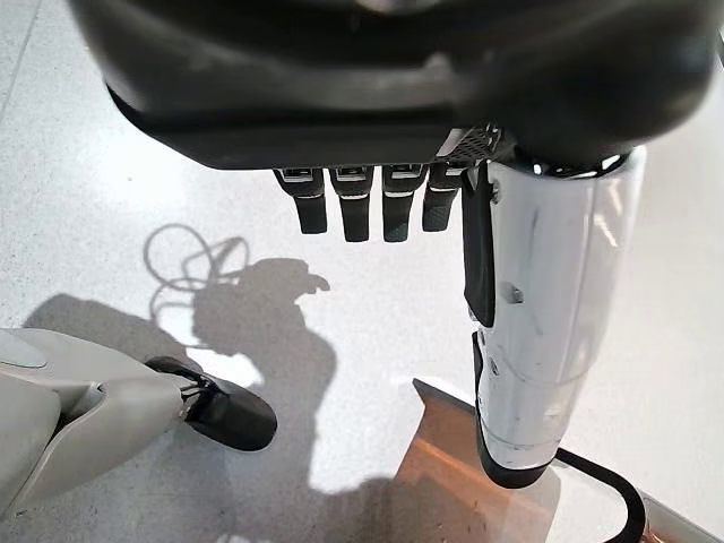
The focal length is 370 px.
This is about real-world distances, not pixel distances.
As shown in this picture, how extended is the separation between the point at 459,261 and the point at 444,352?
0.16 m

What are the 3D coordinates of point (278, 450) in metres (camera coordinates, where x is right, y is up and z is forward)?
(-0.117, -0.231, 0.462)

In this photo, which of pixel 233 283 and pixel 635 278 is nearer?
pixel 233 283

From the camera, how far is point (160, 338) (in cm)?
45.0

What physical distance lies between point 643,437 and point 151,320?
851 millimetres

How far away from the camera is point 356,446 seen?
49.8 centimetres

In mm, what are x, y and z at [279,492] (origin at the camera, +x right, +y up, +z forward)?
(-112, -276, 450)

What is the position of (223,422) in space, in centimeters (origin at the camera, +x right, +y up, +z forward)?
(-17.0, -17.8, 42.2)

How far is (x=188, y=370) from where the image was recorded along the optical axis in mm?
439

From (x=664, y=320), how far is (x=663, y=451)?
10.48 inches

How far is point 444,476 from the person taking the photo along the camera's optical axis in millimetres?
531

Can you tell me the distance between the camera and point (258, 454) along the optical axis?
45.2cm

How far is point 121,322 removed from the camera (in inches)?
17.29

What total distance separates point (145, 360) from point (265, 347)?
0.450 feet

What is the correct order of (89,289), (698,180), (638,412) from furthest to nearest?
1. (698,180)
2. (638,412)
3. (89,289)

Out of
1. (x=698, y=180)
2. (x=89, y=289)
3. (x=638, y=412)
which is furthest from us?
(x=698, y=180)

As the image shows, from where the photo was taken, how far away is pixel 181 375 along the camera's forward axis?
1.416ft

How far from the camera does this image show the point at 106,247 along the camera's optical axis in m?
0.46

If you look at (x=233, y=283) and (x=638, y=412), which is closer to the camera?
(x=233, y=283)

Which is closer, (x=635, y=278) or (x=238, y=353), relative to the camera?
(x=238, y=353)

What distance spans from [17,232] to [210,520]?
399mm

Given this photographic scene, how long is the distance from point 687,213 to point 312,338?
3.301 ft

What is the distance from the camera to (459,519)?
52.3cm
